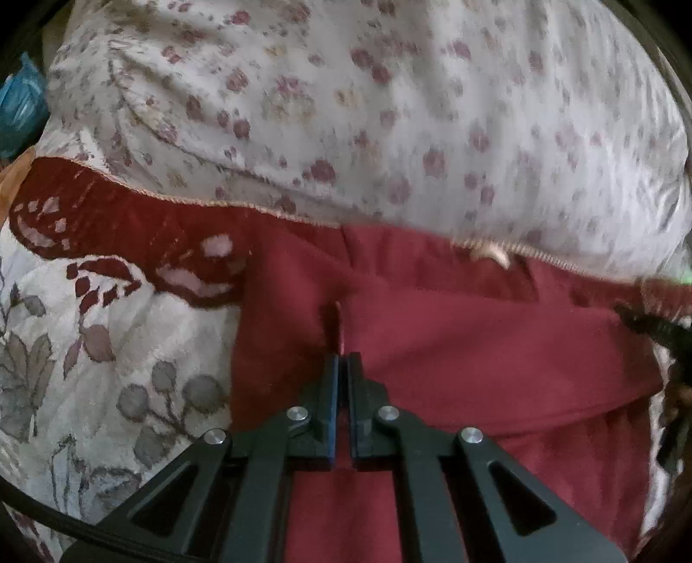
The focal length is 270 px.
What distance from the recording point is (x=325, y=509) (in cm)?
8.6

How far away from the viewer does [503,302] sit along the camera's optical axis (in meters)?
0.175

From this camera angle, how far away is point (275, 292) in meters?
0.140

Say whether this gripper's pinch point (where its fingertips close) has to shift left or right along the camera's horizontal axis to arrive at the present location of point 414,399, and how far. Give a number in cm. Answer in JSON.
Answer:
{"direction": "right", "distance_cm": 3.4}

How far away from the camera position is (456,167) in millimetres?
230

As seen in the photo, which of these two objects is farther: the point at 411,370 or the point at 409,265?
the point at 409,265

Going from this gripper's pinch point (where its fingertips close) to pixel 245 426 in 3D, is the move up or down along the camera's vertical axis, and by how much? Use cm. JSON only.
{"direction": "down", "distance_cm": 2.7}

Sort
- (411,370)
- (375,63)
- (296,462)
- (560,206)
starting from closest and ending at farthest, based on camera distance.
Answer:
(296,462)
(411,370)
(375,63)
(560,206)

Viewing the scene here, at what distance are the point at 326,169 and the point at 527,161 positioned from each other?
0.735 feet

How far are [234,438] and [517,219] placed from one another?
12.77 inches

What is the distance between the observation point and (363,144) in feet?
0.739

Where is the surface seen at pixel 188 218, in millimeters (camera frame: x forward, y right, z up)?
(242, -164, 76)

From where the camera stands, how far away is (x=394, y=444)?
0.065 m

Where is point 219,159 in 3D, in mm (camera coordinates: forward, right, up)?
(232, -128, 137)

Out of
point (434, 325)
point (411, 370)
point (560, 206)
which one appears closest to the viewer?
point (411, 370)

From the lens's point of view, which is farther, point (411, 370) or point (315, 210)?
point (315, 210)

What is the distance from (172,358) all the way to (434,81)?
0.324 m

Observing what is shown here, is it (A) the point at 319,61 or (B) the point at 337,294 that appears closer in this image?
(B) the point at 337,294

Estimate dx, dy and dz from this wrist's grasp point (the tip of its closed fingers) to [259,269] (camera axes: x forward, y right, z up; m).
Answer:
(0.022, -0.049, 0.047)

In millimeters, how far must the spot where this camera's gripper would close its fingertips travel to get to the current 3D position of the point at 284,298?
43

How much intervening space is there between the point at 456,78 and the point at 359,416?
299mm

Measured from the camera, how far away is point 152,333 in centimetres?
14.3

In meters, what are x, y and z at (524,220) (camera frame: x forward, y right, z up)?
(0.250, 0.214, 0.081)

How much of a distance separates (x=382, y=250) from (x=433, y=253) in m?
0.052

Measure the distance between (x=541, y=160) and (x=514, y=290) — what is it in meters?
0.163

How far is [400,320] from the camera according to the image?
14.1 cm

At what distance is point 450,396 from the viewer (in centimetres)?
11.6
